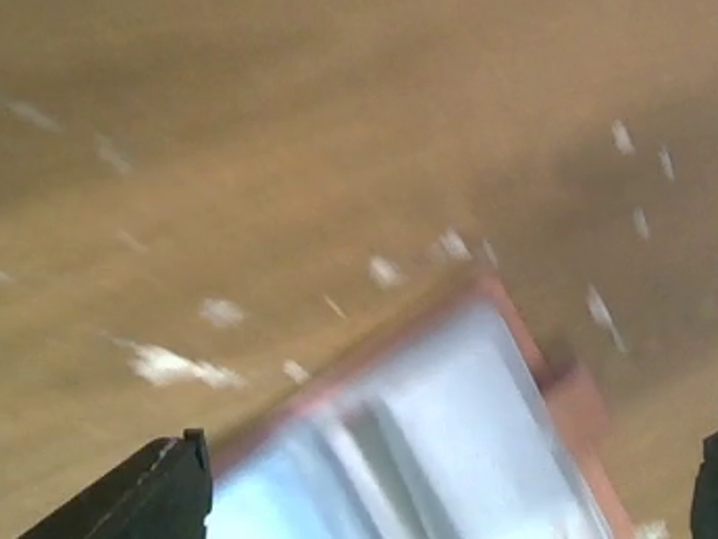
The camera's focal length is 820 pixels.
Check the photo: how much farther is pixel column 606, row 250 than pixel column 246, row 246? (in centimetres) Digits only.
4.9

Tell me the distance from the viewpoint to pixel column 223, row 32. (in centimetres) Digits only.
22.6

Does pixel column 496, row 217 appear deeper in the image than pixel column 319, row 517?
yes

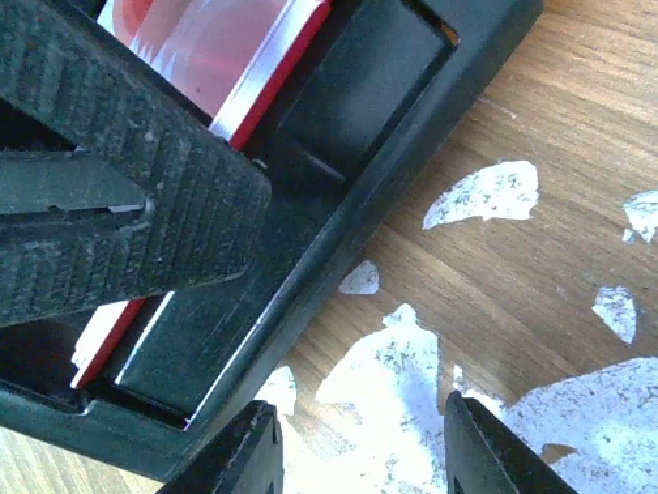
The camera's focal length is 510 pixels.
Tell me the distance from the viewpoint to pixel column 575, row 397. (in centimetres) Digits only.
9.4

Does pixel column 118, row 137 appear deeper in the image than pixel column 312, row 417?
no

